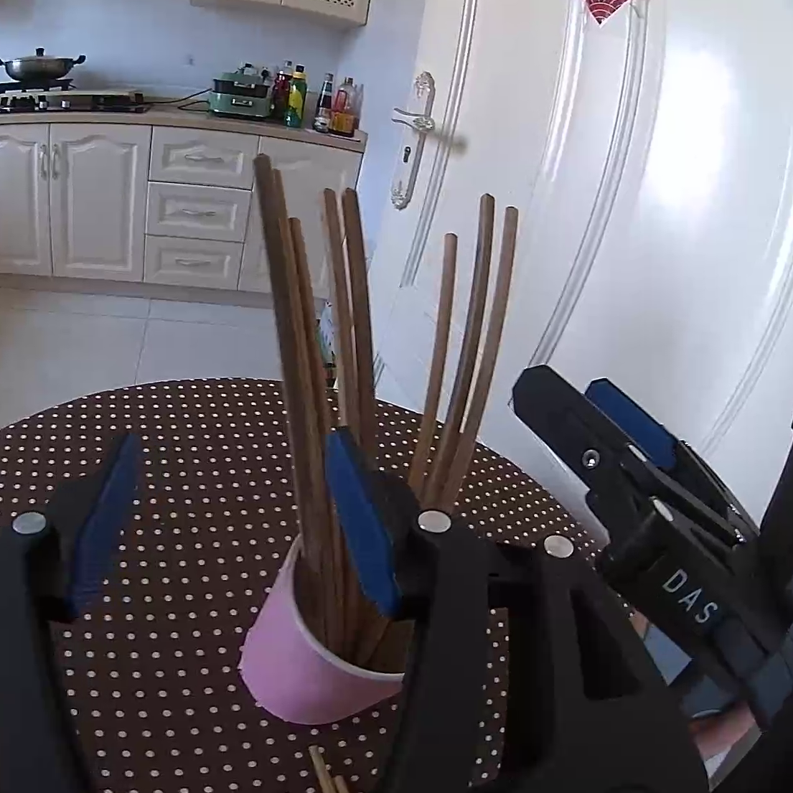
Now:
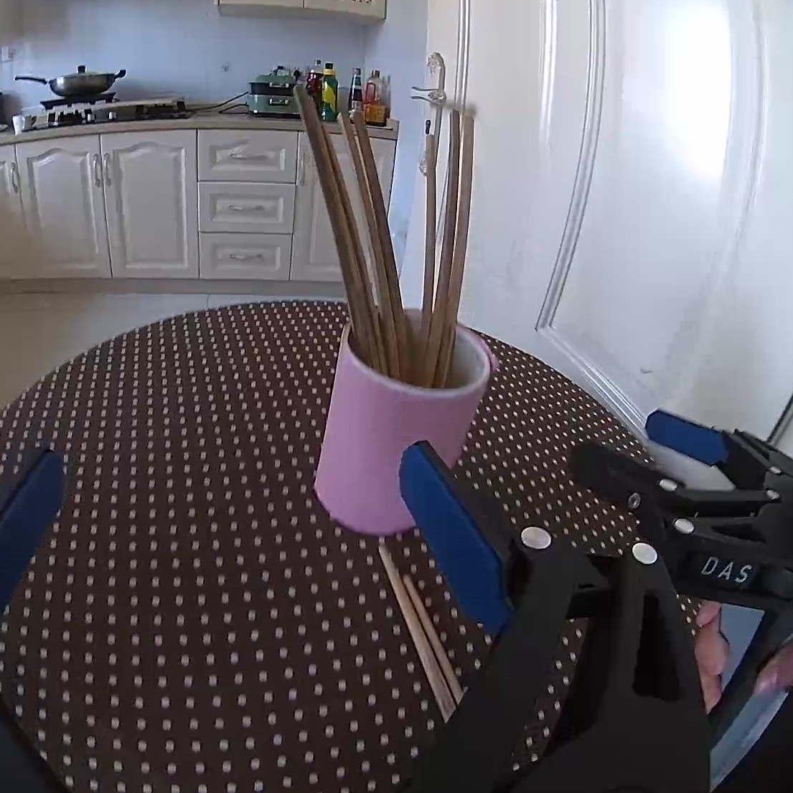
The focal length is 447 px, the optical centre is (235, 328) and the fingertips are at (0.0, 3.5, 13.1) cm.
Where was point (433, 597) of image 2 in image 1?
[365, 789]
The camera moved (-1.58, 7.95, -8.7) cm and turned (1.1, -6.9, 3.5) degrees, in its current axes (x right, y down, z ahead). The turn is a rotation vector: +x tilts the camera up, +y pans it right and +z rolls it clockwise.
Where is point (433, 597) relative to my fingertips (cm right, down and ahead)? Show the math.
Match in image 1: (365, 789)
Lens distortion: too large to triangulate
Estimated depth ≈ 19.5 cm
Right of the camera ≈ 10.9 cm
Down from the camera ≈ 14.8 cm
Offset = (right, down, depth) - fingertips = (10.9, 14.8, 19.5) - (0.0, 3.5, 13.1) = (10.9, 11.3, 6.4) cm
Would closing now pinch that exact spot? no
